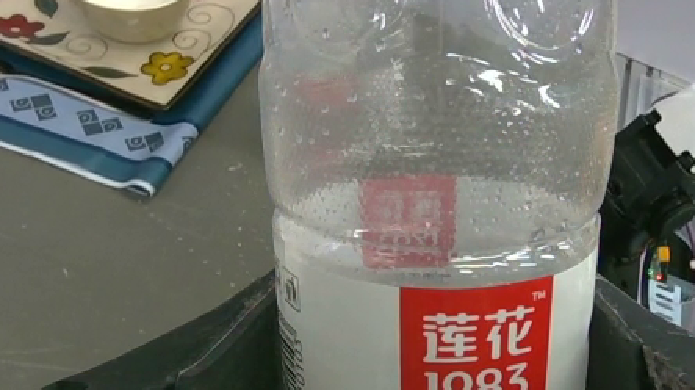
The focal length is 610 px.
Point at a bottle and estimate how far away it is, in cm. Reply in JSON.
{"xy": [435, 213], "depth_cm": 9.1}
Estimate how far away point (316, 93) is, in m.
0.094
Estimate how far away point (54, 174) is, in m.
0.507
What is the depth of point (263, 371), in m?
0.112
